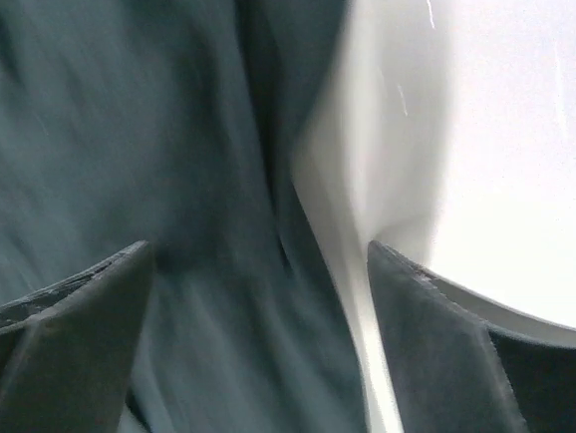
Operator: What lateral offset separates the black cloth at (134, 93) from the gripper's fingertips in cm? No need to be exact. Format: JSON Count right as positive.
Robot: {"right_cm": -5}
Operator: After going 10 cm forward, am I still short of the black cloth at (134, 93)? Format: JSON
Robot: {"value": false}
